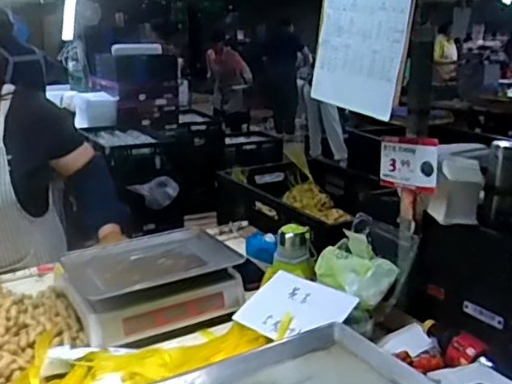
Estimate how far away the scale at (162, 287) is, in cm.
119.6
